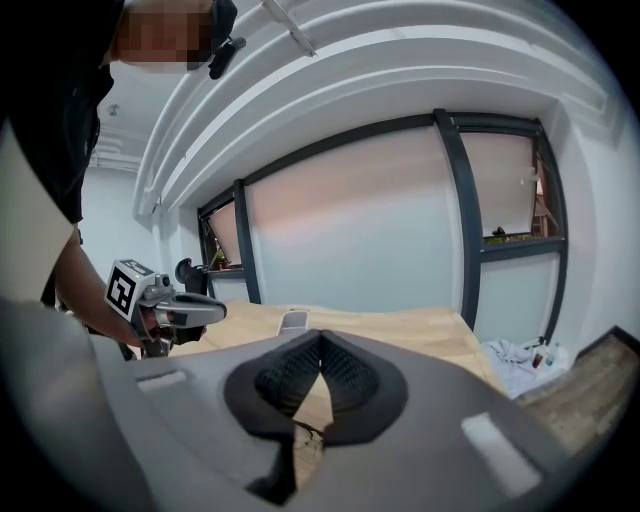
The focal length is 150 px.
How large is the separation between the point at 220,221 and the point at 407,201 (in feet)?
6.287

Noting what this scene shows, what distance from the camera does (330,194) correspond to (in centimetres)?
101.4

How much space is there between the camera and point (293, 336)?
0.098 meters

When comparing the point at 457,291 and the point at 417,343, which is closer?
the point at 417,343

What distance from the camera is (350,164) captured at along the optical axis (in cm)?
92.8

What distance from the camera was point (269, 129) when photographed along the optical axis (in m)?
0.754

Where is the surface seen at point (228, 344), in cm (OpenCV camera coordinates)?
(-35.1, 34.0, 46.9)

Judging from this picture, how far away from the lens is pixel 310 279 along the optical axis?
45.89 inches

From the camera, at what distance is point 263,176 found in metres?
1.201

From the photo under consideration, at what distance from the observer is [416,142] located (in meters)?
0.734

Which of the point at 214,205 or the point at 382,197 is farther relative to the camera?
the point at 214,205

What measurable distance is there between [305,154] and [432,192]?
91.4 cm

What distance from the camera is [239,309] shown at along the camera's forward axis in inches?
32.61

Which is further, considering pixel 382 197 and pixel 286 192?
pixel 286 192

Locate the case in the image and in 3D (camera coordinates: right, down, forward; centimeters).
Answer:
(293, 321), at (-9.9, 23.9, 50.9)

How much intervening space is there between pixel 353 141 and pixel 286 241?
2.961 ft

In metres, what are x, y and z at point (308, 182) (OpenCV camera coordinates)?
(-0.095, -0.545, 1.065)

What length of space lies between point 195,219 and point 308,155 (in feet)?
5.542
